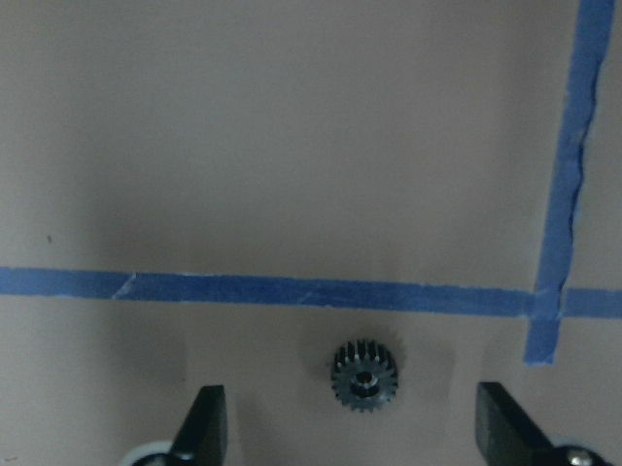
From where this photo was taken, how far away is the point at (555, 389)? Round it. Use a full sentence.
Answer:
From where the picture was taken, the point at (555, 389) is about 6in away.
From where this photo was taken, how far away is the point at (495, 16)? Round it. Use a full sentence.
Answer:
From where the picture was taken, the point at (495, 16) is about 5in away.
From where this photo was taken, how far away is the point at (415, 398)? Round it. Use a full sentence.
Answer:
From where the picture was taken, the point at (415, 398) is about 6in away.
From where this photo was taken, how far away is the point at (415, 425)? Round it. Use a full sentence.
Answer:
From where the picture was taken, the point at (415, 425) is about 6in away.
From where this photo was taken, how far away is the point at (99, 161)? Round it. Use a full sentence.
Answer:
From where the picture was taken, the point at (99, 161) is about 6in away.
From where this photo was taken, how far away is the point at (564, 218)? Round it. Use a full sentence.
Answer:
From where the picture was taken, the point at (564, 218) is about 5in away.
